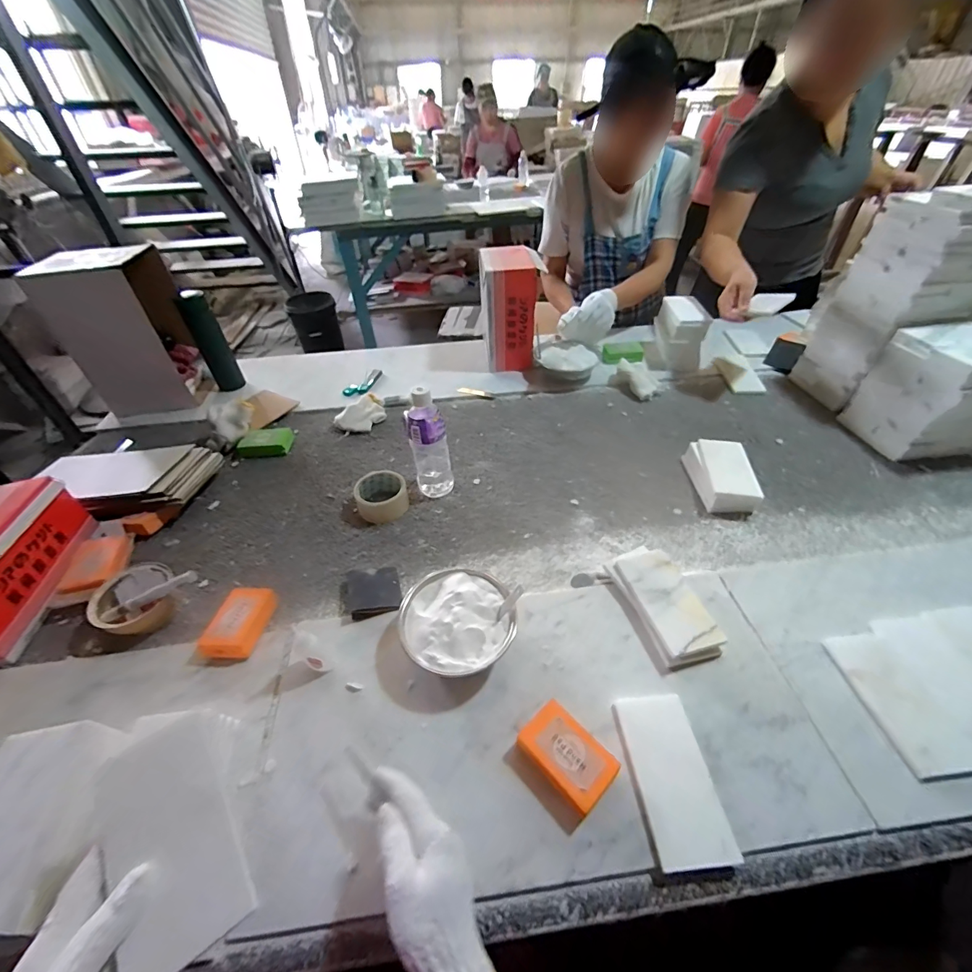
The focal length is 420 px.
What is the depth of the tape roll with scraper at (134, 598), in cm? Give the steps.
Endpoints: (87, 620), (196, 574)
True size ≈ 16.4 cm
Size in the image = sqrt((196 - 87)^2 + (620 - 574)^2) = 118 px
Depth = focal length * true size / size in the image = 420 * 16.4 / 118 = 58.4 cm
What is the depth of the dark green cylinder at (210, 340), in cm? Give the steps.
Endpoints: (185, 290), (236, 391)
True size ≈ 26.9 cm
Size in the image = sqrt((236 - 185)^2 + (391 - 290)^2) = 113 px
Depth = focal length * true size / size in the image = 420 * 26.9 / 113 = 100.0 cm
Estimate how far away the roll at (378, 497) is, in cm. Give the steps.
Endpoints: (353, 497), (409, 497)
True size ≈ 10.0 cm
Size in the image = 409 - 353 = 56 px
Depth = focal length * true size / size in the image = 420 * 10.0 / 56 = 75.0 cm
